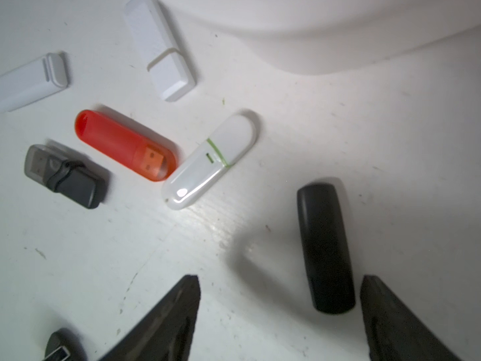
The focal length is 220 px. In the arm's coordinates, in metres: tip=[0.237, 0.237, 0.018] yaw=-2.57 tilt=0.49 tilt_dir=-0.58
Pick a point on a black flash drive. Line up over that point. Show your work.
Black flash drive: at (62, 173)
Where the gripper would land: (280, 272)
Gap right in the image ~ -0.120 m
Gap up in the image ~ 0.043 m
Image right, in the arm's axes = (cos(yaw), sin(yaw)) = (cos(-2.57), sin(-2.57)) = (-0.841, -0.541)
Image up, in the arm's axes = (-sin(yaw), cos(yaw)) = (0.541, -0.841)
Move = gap right * image right + gap up * image up = -0.120 * (-0.841, -0.541) + 0.043 * (0.541, -0.841) = (0.124, 0.029) m
Target = tip + move = (0.237, 0.237) + (0.124, 0.029) = (0.361, 0.266) m
Distance to move = sqrt(0.124**2 + 0.029**2) = 0.127 m
Lined up before the move (within 0.02 m)? 0.127 >= 0.02, so no
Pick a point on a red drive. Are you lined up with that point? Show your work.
Red drive: at (129, 147)
Where the gripper would land: (280, 272)
Gap right in the image ~ -0.077 m
Gap up in the image ~ 0.056 m
Image right, in the arm's axes = (cos(yaw), sin(yaw)) = (cos(-2.57), sin(-2.57)) = (-0.841, -0.541)
Image up, in the arm's axes = (-sin(yaw), cos(yaw)) = (0.541, -0.841)
Move = gap right * image right + gap up * image up = -0.077 * (-0.841, -0.541) + 0.056 * (0.541, -0.841) = (0.095, -0.005) m
Target = tip + move = (0.237, 0.237) + (0.095, -0.005) = (0.332, 0.232) m
Distance to move = sqrt(0.095**2 + (-0.005)**2) = 0.095 m
Lined up (within 0.02 m)? 0.095 >= 0.02, so no
